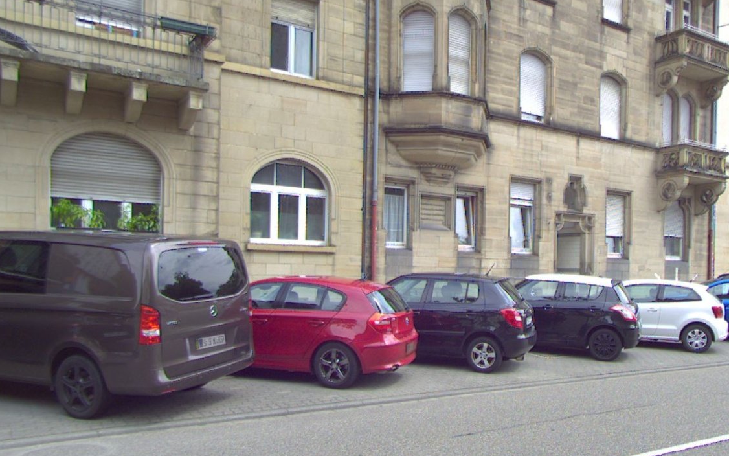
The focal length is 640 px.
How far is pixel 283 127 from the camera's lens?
14813 mm

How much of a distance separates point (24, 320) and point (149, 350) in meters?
1.48

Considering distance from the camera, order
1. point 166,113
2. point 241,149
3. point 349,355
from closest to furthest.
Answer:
point 349,355 < point 166,113 < point 241,149

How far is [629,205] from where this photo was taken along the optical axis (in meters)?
21.0

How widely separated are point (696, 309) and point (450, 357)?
6.22 metres

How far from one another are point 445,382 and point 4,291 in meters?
5.37

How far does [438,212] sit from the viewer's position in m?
17.2

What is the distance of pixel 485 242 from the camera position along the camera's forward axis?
17733 millimetres

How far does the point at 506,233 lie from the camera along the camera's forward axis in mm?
18161

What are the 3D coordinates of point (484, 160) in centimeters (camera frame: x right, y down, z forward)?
(337, -180, 1782)

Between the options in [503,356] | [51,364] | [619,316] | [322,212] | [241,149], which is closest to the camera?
[51,364]

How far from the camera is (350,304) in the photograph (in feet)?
28.0

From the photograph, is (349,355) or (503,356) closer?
(349,355)

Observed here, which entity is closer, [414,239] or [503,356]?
[503,356]

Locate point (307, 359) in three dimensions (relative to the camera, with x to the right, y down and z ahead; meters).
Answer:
(-0.76, 1.70, 8.56)

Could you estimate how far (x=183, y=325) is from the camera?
22.8 ft

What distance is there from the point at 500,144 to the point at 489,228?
2340mm

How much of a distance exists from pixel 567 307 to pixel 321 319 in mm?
5521

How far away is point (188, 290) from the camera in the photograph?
6.88 meters

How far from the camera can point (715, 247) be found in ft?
77.5

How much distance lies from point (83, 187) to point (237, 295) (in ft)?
21.2

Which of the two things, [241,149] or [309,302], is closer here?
[309,302]

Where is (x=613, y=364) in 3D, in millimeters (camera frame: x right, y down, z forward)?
(4242, 2224, 10493)
